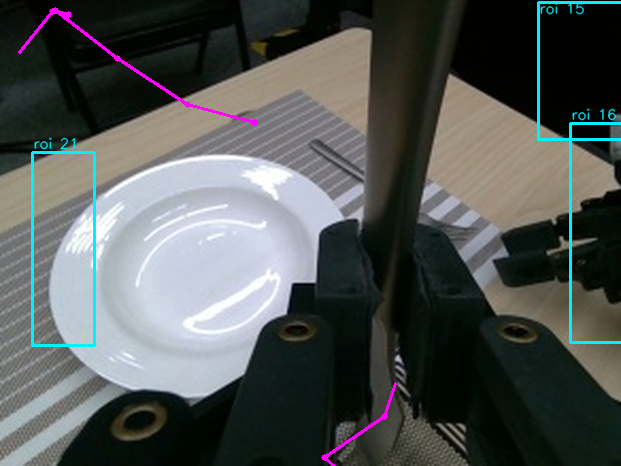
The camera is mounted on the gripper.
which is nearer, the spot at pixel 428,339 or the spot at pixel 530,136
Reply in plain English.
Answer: In the comparison between the spot at pixel 428,339 and the spot at pixel 530,136, the closer to the camera is the spot at pixel 428,339.
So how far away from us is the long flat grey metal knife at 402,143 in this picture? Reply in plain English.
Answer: The depth at the long flat grey metal knife at 402,143 is 7.2 cm.
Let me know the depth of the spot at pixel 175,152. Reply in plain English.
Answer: The spot at pixel 175,152 has a depth from the camera of 46.0 cm.
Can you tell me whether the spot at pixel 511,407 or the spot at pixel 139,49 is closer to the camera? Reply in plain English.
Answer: Looking at the spot at pixel 511,407 and the spot at pixel 139,49, the camera sits closer to the spot at pixel 511,407.
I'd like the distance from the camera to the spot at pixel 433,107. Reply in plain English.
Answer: The camera sees the spot at pixel 433,107 at a depth of 6.7 cm.
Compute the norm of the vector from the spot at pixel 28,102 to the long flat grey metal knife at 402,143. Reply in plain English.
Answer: Measured in 3D, the distance from the spot at pixel 28,102 to the long flat grey metal knife at 402,143 is 174.5 cm.
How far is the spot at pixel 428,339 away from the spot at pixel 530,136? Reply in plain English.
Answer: The distance from the spot at pixel 428,339 to the spot at pixel 530,136 is 48.3 cm.
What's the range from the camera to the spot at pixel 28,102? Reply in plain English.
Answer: The distance between the camera and the spot at pixel 28,102 comes out to 151.5 cm.
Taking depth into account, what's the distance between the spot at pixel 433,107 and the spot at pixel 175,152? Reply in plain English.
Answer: A straight line from the spot at pixel 433,107 to the spot at pixel 175,152 would be 42.4 cm long.
